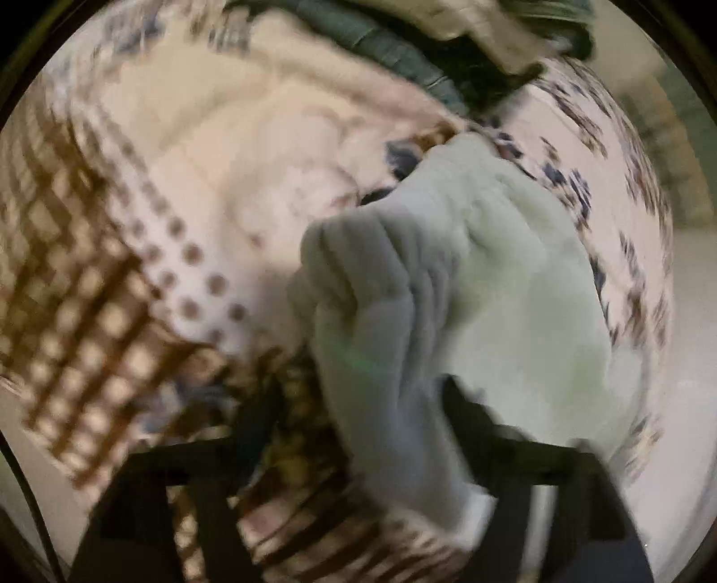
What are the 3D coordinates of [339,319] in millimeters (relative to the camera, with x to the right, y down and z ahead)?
(-7, 5, 96)

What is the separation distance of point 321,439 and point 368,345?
0.268 ft

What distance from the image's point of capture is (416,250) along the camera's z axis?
0.09 m

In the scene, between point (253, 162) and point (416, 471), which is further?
point (253, 162)

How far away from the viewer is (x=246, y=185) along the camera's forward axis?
140mm

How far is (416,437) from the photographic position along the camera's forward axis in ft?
0.34

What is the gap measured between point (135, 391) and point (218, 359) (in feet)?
0.20

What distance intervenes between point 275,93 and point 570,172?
391mm

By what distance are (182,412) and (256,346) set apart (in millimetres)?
62

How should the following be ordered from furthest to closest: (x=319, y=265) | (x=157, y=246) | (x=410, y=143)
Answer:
(x=410, y=143) > (x=157, y=246) > (x=319, y=265)

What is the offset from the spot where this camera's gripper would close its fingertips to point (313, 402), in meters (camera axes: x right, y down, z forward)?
(-0.025, 0.019, 0.009)

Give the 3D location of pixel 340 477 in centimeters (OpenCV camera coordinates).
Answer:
(-1.1, 10.1, 13.6)

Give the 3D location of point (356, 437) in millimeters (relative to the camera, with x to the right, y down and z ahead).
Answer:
(-1, 53, 99)

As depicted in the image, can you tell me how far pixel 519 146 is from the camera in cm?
24.0

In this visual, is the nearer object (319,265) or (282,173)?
(319,265)

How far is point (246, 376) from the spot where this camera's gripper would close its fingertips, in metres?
0.06

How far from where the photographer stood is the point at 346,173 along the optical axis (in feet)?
0.52

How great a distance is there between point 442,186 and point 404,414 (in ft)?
0.32

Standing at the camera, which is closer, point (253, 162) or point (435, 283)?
point (435, 283)

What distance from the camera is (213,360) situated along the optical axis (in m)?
0.13

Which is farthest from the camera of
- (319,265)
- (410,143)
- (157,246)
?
(410,143)

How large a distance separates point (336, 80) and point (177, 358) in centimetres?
22.6

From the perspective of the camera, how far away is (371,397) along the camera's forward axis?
0.09 meters

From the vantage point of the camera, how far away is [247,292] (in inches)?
5.51

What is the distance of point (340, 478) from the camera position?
136 millimetres

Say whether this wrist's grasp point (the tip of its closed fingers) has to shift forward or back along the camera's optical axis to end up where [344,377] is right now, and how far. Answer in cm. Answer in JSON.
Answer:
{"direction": "back", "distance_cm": 3.7}

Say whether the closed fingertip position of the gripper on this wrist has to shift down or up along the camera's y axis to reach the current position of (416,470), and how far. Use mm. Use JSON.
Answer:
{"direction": "down", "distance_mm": 38}
